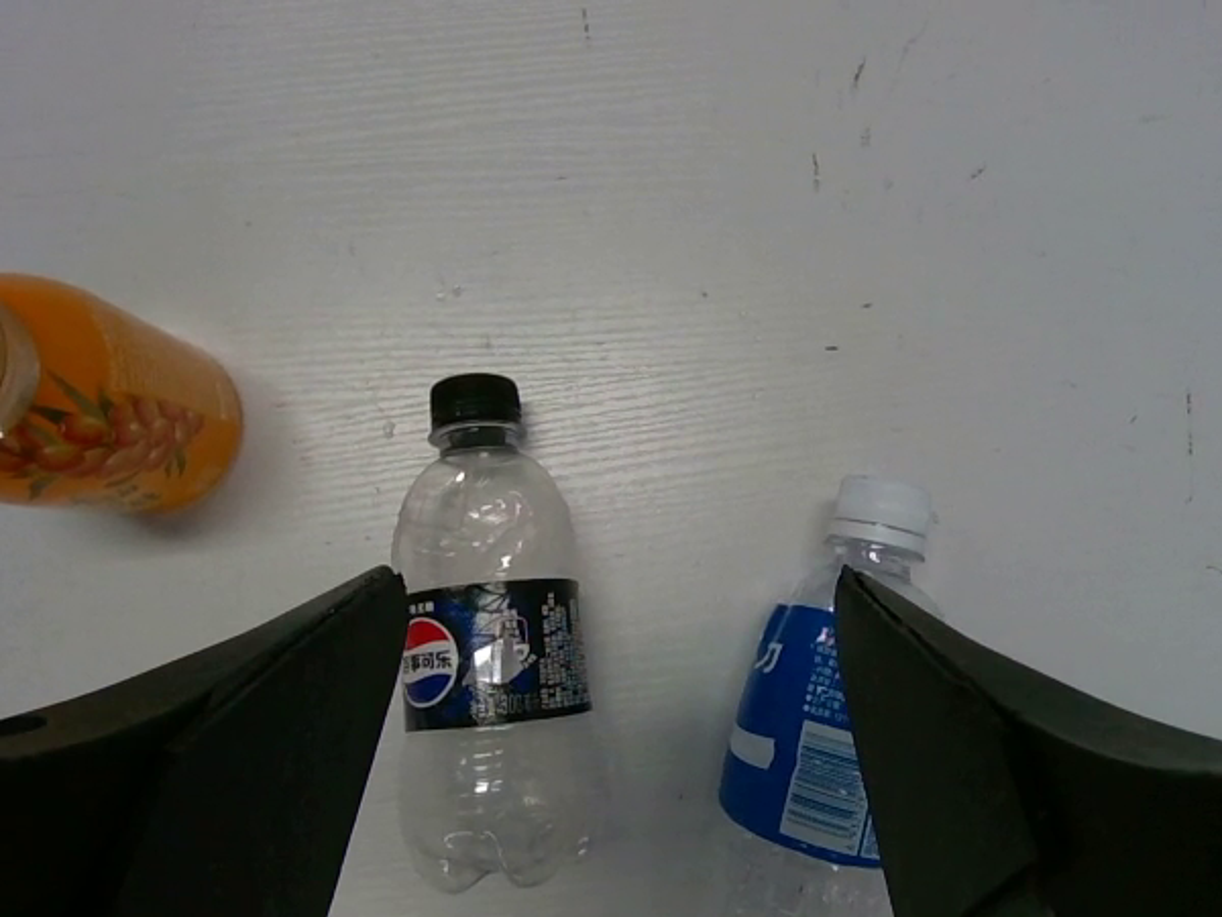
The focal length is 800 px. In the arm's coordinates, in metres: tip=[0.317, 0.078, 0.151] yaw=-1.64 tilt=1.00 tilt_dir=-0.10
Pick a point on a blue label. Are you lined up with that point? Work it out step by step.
Blue label: pixel (789, 785)
Spot straight below the gripper: (616, 590)
Gap right in the picture ≈ 0.050 m
Gap up in the picture ≈ -0.056 m
Picture right, in the arm's axes = (cos(yaw), sin(yaw)) = (cos(-1.64), sin(-1.64)) = (-0.069, -0.998)
Picture up, in the arm's axes = (-sin(yaw), cos(yaw)) = (0.998, -0.069)
Move = gap right × picture right + gap up × picture up = 0.050 × (-0.069, -0.998) + (-0.056) × (0.998, -0.069) = (-0.059, -0.046) m
Target = tip + move = (0.317, 0.078) + (-0.059, -0.046) = (0.258, 0.032) m
Distance to move = √((-0.059)² + (-0.046)²) = 0.075 m
Lined up (within 0.02 m)? 0.075 ≥ 0.02, so no
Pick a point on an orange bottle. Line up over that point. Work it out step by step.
Orange bottle: pixel (119, 418)
Spot straight below the gripper: (616, 590)
Gap right in the picture ≈ -0.136 m
Gap up in the picture ≈ 0.045 m
Picture right, in the arm's axes = (cos(yaw), sin(yaw)) = (cos(-1.64), sin(-1.64)) = (-0.069, -0.998)
Picture up, in the arm's axes = (-sin(yaw), cos(yaw)) = (0.998, -0.069)
Move = gap right × picture right + gap up × picture up = -0.136 × (-0.069, -0.998) + 0.045 × (0.998, -0.069) = (0.054, 0.133) m
Target = tip + move = (0.317, 0.078) + (0.054, 0.133) = (0.371, 0.211) m
Distance to move = √(0.054² + 0.133²) = 0.144 m
Lined up to begin with (within 0.02 m)? 0.144 ≥ 0.02, so no
